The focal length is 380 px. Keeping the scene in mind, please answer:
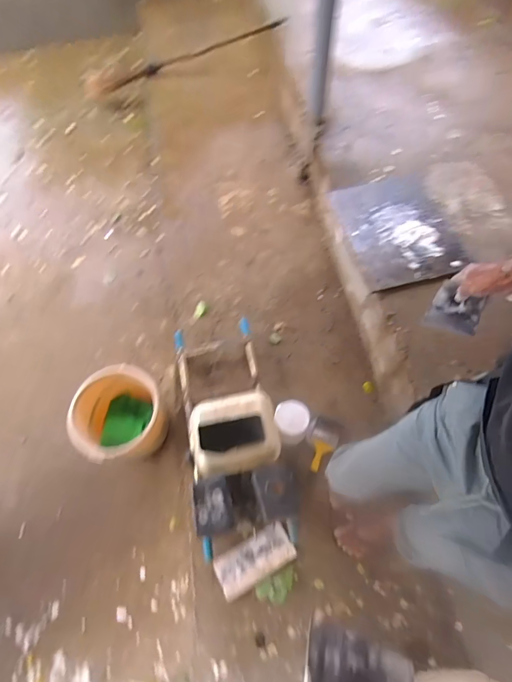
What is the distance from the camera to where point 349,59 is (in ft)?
6.559

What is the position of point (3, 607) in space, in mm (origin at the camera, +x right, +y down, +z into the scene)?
(-882, 933, 1316)

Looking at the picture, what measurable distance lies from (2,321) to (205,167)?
1.283 metres

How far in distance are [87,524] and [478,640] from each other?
1.274 m

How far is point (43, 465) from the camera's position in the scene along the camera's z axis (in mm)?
1399

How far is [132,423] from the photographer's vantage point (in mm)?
1378

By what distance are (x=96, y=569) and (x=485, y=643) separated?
1228 mm

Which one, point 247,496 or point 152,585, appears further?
point 152,585

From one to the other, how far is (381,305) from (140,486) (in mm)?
1096

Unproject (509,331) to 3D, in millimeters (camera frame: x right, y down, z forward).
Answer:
(770, -30, 1142)

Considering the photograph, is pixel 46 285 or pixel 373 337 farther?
pixel 46 285

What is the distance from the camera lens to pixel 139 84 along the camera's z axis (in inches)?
91.82

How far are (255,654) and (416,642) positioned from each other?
458 mm

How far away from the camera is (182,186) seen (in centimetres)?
201.6

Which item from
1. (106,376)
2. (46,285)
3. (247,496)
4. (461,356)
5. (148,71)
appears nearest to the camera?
(247,496)

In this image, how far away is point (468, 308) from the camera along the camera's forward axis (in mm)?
707

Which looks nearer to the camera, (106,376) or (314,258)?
(106,376)

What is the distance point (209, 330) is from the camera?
1.652 meters

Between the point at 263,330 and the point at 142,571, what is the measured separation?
0.981 metres

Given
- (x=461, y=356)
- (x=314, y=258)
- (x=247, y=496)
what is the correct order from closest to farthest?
(x=247, y=496) → (x=461, y=356) → (x=314, y=258)

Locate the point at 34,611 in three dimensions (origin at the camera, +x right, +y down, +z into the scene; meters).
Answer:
(-0.767, 0.938, 1.302)

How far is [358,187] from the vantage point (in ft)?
4.902

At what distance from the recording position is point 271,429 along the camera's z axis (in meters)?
1.020
